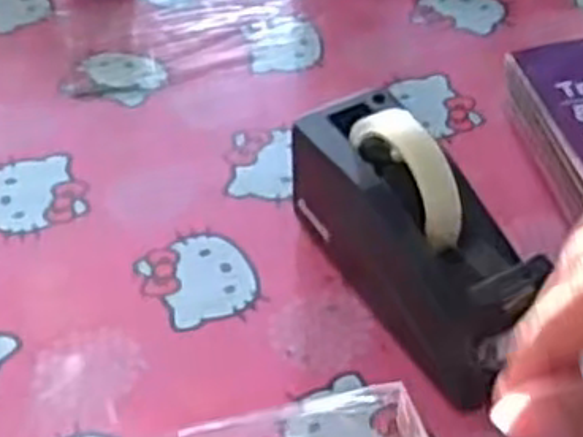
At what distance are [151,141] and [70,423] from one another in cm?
25.2

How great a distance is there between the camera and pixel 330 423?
61.2 cm

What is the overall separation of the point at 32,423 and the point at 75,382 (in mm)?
35

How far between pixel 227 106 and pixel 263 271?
0.593ft

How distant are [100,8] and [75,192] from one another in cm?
24.8

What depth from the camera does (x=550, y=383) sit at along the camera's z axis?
241mm

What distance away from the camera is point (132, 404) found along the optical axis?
624 millimetres

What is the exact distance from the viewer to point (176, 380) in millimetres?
637

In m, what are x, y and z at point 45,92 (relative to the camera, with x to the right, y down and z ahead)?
(-0.203, -0.105, 0.832)

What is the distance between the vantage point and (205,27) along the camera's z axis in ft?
2.96

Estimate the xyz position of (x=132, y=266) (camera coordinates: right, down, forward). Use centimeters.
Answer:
(-10.9, 3.2, 70.0)

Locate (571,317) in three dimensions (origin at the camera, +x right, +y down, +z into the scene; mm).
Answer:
(67, 23, 238)

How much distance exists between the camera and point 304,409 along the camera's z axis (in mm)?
621

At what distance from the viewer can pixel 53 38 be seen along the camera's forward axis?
891mm

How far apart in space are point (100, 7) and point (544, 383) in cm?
76.3

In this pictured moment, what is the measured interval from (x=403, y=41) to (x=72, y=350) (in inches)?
16.19

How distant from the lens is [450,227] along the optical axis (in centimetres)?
59.6

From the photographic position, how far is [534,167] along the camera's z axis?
0.75 metres
